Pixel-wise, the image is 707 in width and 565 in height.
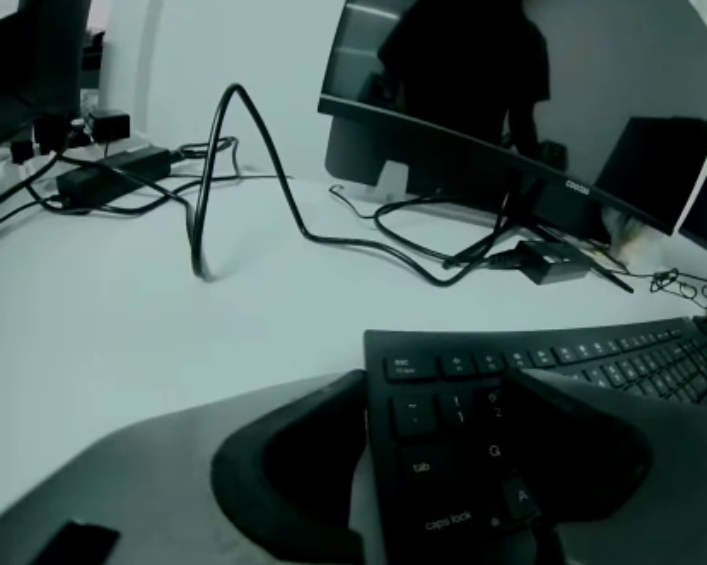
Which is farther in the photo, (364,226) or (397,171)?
(397,171)

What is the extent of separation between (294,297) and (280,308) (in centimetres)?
1.2

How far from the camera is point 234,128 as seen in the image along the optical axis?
36.6 centimetres

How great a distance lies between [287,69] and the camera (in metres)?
0.320

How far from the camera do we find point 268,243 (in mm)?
219

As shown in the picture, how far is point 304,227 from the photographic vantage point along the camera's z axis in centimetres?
23.6

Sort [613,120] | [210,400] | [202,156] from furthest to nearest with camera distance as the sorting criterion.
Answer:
[202,156]
[613,120]
[210,400]

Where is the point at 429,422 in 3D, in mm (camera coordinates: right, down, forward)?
(28, 59, 99)

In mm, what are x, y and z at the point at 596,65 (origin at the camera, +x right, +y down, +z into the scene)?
(242, -233, 134)

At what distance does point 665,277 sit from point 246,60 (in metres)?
0.889

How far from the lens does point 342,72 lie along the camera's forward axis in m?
0.183

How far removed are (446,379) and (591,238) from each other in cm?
52.3

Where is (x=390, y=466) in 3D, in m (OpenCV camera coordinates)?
(0.010, 0.072, 0.091)

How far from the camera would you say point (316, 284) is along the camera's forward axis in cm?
18.8

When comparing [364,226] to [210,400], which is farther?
[364,226]

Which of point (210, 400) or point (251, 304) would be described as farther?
point (251, 304)

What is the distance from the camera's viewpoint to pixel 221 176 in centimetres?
29.3

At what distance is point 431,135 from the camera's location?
0.209m

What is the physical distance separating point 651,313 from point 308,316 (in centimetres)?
43.4

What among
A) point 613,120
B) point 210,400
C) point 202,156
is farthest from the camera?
point 202,156

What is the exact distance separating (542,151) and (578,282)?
17.5cm

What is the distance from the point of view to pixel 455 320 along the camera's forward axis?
176 mm

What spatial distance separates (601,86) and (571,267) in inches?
8.71
